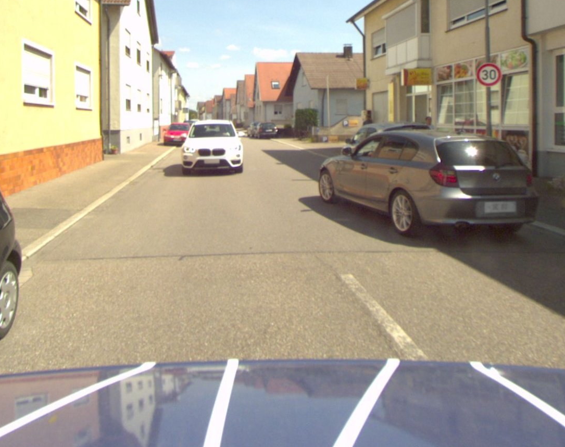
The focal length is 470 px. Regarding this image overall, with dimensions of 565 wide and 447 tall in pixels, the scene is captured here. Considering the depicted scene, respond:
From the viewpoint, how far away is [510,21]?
40.4 feet

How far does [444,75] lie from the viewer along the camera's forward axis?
16.1 m

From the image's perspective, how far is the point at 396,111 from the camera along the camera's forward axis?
66.1 ft

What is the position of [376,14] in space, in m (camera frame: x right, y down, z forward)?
(4.44, -9.78, 21.45)

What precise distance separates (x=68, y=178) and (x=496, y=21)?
12.6 m

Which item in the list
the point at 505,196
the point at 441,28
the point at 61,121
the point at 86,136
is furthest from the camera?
the point at 441,28

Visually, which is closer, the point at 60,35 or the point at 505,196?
the point at 505,196

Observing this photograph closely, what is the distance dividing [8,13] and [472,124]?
49.1 ft

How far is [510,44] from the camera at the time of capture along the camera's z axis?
40.7ft

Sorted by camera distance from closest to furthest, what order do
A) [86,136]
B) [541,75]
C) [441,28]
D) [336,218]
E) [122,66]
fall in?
[336,218] → [541,75] → [86,136] → [441,28] → [122,66]

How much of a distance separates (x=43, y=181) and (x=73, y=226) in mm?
4194

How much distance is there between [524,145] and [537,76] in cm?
181

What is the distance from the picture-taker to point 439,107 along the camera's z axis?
16768 millimetres

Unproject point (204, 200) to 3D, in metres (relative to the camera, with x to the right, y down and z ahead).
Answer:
(-1.69, -0.50, 10.10)

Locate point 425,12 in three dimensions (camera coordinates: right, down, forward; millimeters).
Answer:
(5896, -8734, 19039)

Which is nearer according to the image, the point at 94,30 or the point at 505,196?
the point at 505,196

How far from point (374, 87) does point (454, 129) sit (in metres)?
7.57

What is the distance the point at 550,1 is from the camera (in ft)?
34.0

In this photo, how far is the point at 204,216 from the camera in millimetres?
8508

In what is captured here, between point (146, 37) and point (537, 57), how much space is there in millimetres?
23103

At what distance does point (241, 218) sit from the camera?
8.39m

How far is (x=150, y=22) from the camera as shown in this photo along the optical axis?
29133 mm
